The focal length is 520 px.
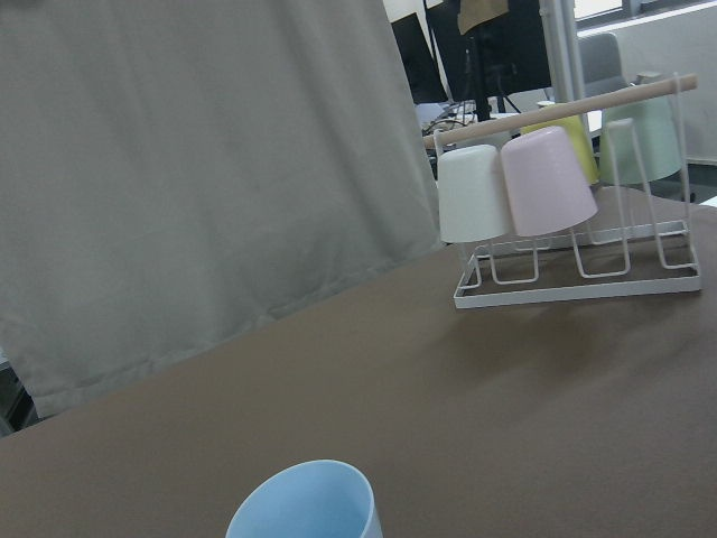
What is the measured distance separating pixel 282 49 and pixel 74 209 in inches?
22.13

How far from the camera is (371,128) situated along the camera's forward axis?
1223 millimetres

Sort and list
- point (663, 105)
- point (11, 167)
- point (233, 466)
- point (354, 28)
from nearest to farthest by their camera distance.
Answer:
1. point (233, 466)
2. point (663, 105)
3. point (11, 167)
4. point (354, 28)

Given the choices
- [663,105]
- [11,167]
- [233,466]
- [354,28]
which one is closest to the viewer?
[233,466]

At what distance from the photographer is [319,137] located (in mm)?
1214

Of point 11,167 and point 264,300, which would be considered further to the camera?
point 264,300

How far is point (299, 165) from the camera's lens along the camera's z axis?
1209mm

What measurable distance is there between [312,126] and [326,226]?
0.236m

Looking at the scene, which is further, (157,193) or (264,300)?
(264,300)

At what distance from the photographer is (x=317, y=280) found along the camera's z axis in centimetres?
128.0

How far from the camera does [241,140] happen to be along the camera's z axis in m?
1.164

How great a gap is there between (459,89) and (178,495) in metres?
1.607

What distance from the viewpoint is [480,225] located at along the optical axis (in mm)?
494

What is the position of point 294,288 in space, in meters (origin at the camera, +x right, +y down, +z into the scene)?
(-0.158, 0.040, 1.268)

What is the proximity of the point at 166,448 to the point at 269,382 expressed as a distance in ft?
0.376

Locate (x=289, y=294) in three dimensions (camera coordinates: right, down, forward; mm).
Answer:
(-169, 54, 1268)

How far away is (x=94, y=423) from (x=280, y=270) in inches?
27.56

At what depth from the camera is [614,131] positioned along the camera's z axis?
0.468 meters

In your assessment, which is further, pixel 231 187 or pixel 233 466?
pixel 231 187

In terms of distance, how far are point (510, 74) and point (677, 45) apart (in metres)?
1.530

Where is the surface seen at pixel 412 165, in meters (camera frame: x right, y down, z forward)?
(0.130, -0.258, 1.261)

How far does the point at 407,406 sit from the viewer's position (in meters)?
0.439

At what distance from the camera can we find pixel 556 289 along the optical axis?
0.512 m
